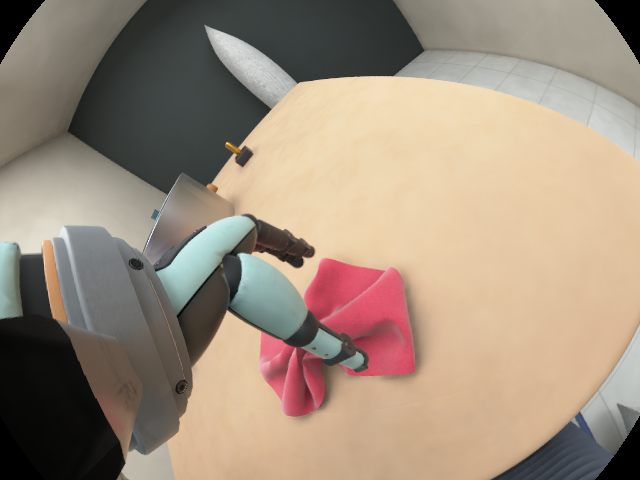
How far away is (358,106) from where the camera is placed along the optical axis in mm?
373

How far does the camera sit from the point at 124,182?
1.31m

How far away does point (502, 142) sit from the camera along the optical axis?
0.16 m

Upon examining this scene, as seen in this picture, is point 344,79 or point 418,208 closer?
point 418,208

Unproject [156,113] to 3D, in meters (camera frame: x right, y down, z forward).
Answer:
(-1.385, -1.071, 1.280)

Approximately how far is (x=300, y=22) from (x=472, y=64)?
1554 millimetres

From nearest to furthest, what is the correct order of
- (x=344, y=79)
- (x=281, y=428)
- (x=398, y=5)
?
(x=281, y=428) → (x=344, y=79) → (x=398, y=5)

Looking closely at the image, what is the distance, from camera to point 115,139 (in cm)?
120.1

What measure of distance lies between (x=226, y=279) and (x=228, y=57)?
1.70 meters

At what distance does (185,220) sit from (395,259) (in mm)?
428

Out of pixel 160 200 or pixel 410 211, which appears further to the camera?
pixel 160 200

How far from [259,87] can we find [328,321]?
1657mm

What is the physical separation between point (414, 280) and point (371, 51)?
2427 millimetres

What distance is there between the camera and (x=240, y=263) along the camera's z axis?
0.255 ft

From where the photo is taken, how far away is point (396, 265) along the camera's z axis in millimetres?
196

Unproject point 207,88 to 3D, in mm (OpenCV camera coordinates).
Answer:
(-936, -1260, 1357)

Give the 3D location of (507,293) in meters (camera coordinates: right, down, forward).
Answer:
(0.140, 0.040, 0.119)

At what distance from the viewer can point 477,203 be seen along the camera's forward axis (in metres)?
0.16

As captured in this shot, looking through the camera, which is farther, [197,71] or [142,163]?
[142,163]

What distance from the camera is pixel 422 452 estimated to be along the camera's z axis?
9.9 cm

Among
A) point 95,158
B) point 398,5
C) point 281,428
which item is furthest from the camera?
point 398,5

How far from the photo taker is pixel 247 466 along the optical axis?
0.581 ft

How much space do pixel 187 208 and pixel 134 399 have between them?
496 mm
